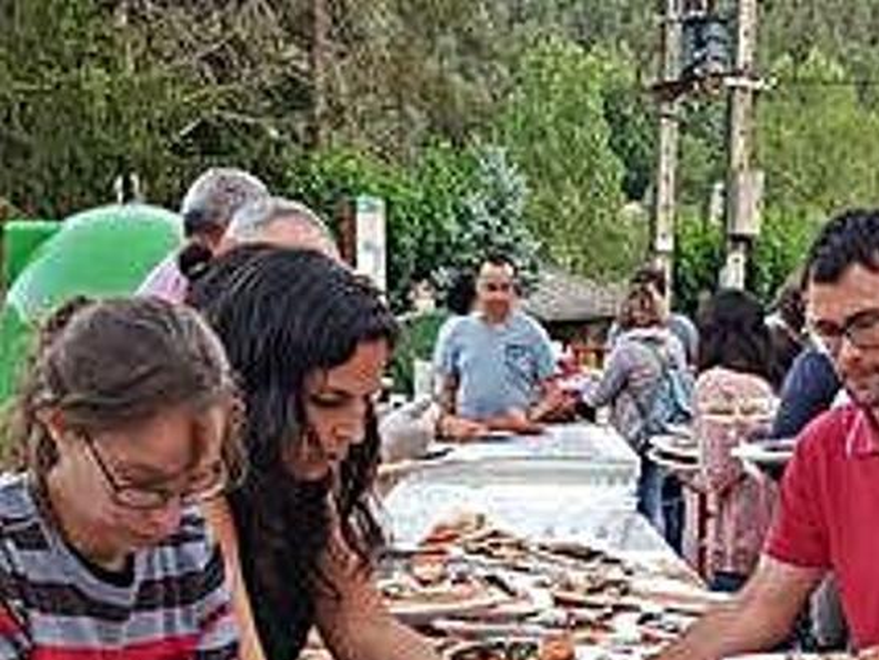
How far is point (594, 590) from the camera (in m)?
4.594
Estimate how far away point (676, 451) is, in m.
7.664
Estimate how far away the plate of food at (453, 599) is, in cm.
421.9
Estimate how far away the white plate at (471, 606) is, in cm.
409.0
